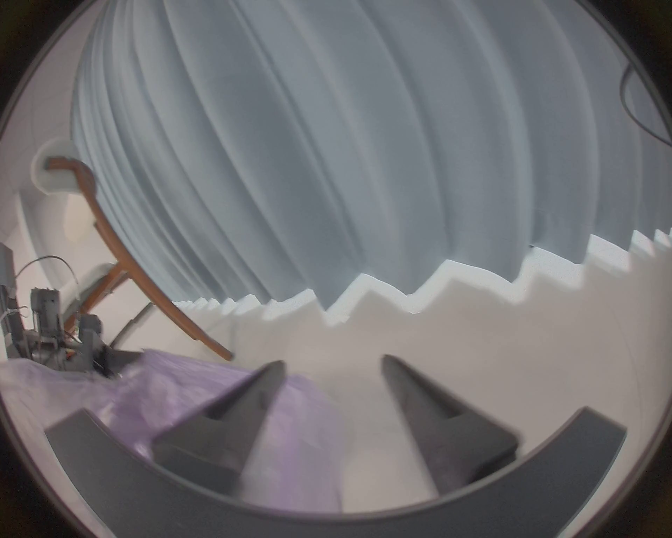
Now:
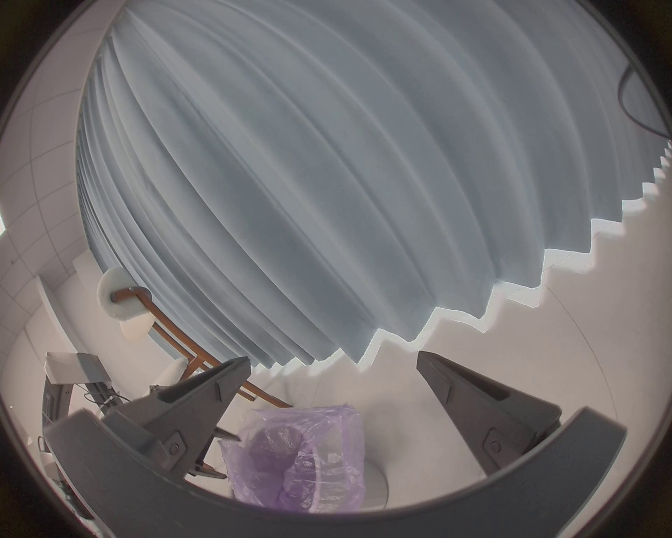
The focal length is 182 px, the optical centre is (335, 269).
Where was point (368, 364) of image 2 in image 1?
[341, 318]
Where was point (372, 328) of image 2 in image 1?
[355, 270]
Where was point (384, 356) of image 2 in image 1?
[364, 310]
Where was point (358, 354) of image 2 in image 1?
[330, 301]
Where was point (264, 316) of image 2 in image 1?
[218, 225]
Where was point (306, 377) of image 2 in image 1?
[258, 321]
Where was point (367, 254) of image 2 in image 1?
[385, 128]
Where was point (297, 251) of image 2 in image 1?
[279, 124]
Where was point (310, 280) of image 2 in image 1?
[287, 167]
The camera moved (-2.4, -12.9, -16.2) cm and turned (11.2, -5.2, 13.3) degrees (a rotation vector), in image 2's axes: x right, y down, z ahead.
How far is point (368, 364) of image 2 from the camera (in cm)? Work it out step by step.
In image 1: (341, 318)
Lens distortion: too large to triangulate
Depth by eye ≈ 54.1 cm
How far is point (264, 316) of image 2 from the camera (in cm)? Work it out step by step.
In image 1: (218, 225)
Lens distortion: too large to triangulate
Depth by eye ≈ 62.6 cm
